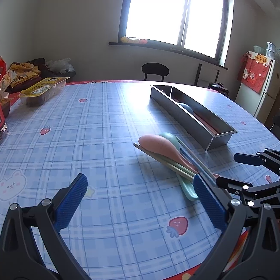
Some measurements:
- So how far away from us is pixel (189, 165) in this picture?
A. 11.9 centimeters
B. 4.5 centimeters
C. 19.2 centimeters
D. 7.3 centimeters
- C.
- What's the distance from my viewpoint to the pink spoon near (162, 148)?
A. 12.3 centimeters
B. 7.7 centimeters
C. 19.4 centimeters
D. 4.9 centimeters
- C.
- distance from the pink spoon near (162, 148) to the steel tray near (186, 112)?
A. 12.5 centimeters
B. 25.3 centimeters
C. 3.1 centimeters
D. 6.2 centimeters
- A.
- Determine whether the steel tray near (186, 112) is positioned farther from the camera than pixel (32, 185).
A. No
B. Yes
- B.
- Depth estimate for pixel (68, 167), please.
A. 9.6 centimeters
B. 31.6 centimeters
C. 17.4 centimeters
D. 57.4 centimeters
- C.
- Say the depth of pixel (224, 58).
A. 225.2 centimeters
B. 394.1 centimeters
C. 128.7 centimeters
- C.
